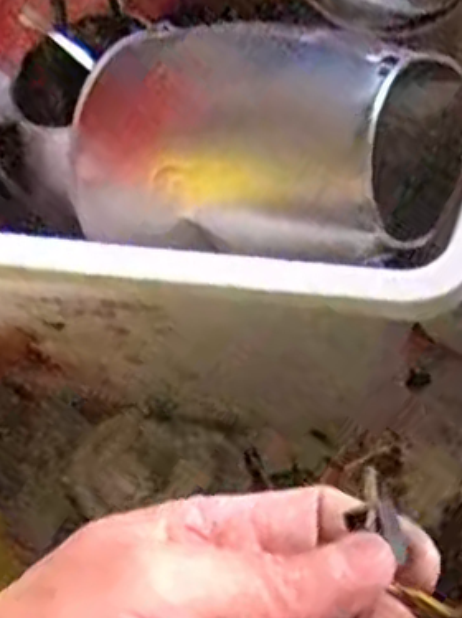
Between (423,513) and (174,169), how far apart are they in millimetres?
338

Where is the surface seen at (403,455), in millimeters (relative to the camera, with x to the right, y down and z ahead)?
(129, 109, 739)

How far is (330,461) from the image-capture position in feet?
2.424

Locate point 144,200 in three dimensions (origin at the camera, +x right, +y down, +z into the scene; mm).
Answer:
(-44, -54, 532)

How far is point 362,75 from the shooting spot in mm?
492

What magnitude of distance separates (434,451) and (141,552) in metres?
0.543

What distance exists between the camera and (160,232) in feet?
1.740

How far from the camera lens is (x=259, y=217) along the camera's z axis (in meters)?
0.506

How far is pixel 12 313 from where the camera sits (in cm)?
57.1

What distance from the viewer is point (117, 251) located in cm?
48.5

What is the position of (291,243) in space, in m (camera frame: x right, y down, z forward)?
(0.030, -0.031, 0.505)

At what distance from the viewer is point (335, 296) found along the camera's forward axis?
0.474 m

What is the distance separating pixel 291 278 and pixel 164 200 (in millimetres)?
86

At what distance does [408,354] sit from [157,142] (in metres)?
0.317

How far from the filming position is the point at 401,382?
2.496ft

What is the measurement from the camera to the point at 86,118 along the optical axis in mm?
562
